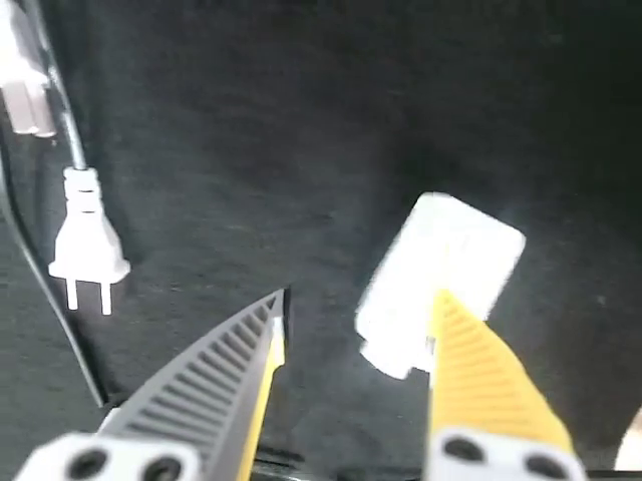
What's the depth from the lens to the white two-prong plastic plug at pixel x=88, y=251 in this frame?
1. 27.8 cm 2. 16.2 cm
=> 2
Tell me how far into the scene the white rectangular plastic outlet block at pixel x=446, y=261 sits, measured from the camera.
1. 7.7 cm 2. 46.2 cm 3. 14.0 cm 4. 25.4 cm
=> 3
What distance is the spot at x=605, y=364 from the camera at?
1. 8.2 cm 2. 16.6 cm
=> 2
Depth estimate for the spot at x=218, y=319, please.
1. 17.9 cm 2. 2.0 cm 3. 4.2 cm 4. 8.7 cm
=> 1
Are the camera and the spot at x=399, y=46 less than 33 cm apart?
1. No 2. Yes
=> 2
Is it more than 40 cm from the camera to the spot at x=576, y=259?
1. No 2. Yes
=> 1
